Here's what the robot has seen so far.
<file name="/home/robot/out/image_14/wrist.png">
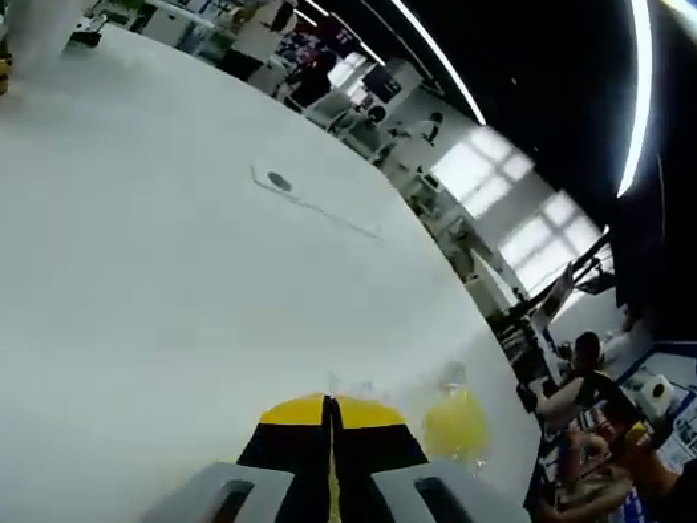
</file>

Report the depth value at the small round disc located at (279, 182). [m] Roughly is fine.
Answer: 0.4 meters
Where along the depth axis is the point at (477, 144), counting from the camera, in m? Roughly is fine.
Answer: 4.8 meters
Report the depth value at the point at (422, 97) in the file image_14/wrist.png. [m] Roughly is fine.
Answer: 5.7 meters
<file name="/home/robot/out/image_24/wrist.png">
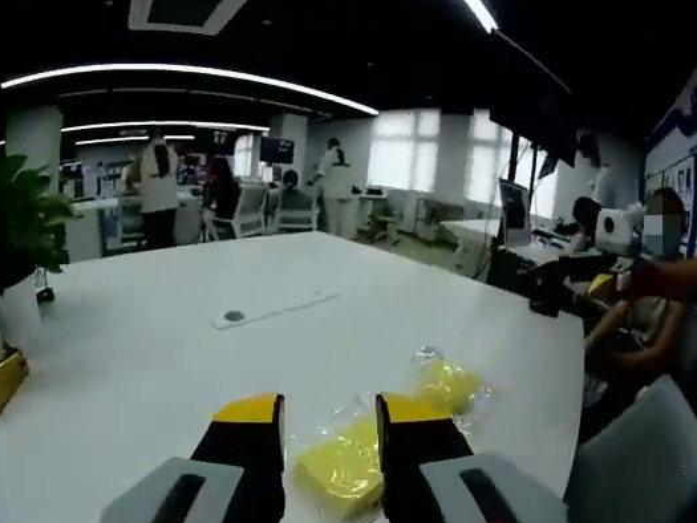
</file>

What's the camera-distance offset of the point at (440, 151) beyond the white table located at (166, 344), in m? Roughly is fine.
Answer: 4.3 meters
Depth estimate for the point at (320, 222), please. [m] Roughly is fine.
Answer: 3.9 meters
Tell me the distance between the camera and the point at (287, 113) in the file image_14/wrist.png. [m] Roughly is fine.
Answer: 0.8 meters
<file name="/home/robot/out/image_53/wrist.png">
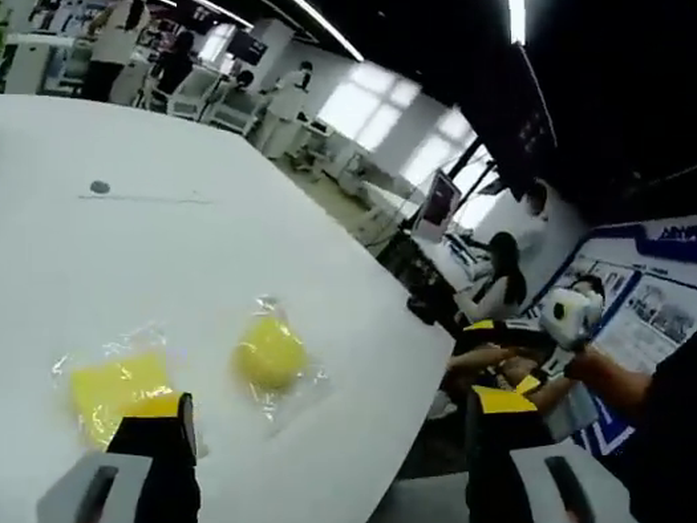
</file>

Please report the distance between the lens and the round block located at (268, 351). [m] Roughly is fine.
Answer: 0.3 meters
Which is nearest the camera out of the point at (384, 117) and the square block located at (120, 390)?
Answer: The square block located at (120, 390)
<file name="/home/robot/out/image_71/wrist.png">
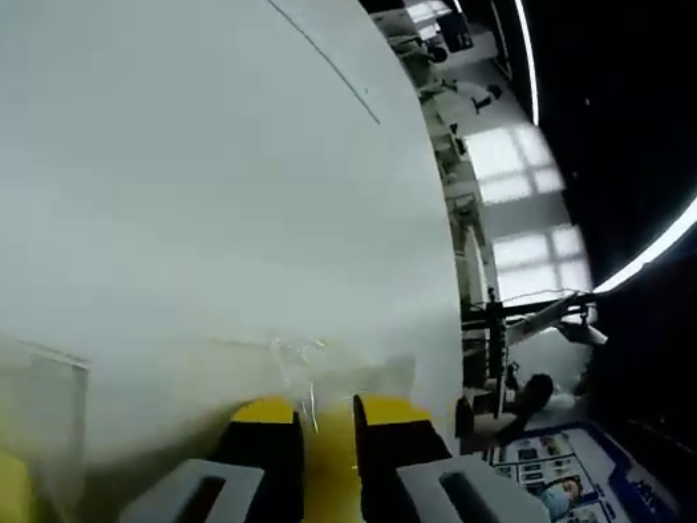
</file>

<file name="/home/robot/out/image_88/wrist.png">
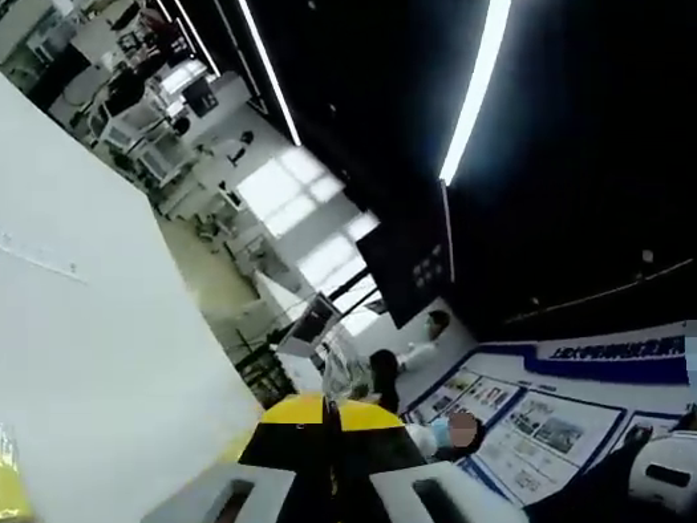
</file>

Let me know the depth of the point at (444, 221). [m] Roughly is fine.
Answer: 0.9 meters
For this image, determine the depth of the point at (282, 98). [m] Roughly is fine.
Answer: 4.2 meters
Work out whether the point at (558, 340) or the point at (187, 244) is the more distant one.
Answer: The point at (187, 244)
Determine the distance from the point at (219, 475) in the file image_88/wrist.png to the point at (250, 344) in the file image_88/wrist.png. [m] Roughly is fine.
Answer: 3.2 meters
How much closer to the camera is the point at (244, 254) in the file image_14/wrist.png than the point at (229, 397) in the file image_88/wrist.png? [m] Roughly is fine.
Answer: 0.4 meters
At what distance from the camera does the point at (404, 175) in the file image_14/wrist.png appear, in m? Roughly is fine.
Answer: 3.5 meters
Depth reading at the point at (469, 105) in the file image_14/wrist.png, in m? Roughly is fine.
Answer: 4.5 meters
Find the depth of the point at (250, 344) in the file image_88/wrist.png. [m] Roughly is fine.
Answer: 2.9 meters
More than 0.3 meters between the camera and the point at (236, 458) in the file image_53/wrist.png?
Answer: No
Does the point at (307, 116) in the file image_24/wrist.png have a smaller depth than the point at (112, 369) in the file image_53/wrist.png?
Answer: No
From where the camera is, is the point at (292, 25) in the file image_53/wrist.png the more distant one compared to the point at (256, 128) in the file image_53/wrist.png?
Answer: Yes
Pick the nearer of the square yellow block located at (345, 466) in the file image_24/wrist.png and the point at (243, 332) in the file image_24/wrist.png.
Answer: The square yellow block located at (345, 466) in the file image_24/wrist.png
